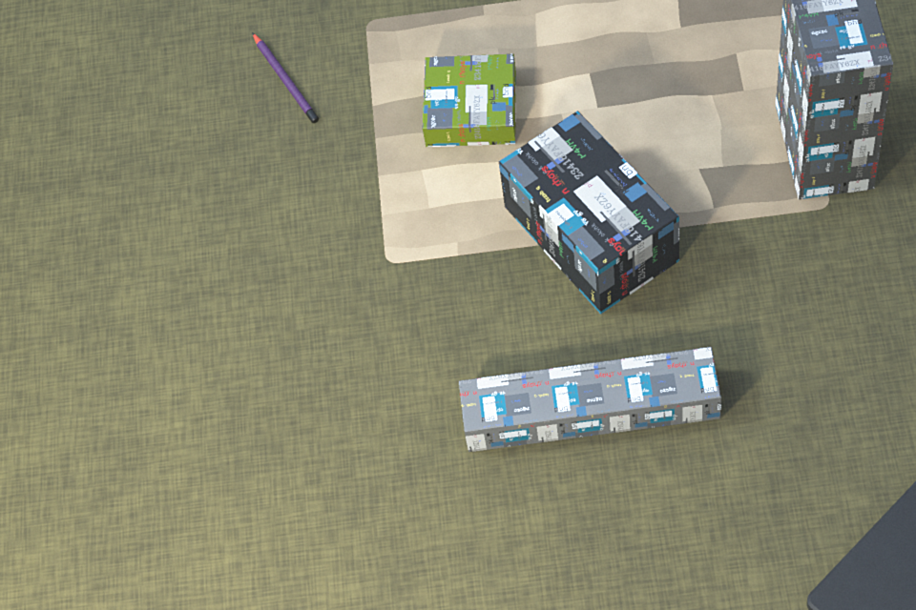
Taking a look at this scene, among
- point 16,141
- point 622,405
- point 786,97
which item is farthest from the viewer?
point 16,141

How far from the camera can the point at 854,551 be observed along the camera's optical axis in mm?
1435

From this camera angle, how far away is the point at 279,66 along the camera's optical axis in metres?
1.72

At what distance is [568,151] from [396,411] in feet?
0.81

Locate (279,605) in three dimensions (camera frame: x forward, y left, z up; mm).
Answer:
(1469, 132, -222)

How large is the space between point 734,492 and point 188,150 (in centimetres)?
55.2

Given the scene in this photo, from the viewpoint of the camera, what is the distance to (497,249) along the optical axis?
5.275ft

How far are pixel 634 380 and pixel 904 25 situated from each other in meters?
0.43

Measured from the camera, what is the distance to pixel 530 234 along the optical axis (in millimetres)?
1610

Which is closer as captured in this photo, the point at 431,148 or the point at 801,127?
the point at 801,127

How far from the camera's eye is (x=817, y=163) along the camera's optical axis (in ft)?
5.12

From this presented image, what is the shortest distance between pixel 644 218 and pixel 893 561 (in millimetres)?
319

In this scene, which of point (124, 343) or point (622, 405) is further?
point (124, 343)

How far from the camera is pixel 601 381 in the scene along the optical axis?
1.50 meters

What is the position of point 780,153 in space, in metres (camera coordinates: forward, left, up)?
(1.629, -0.264, 0.124)

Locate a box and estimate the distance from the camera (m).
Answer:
(590,212), 1.537 m

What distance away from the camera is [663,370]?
58.96 inches

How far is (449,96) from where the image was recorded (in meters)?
1.66
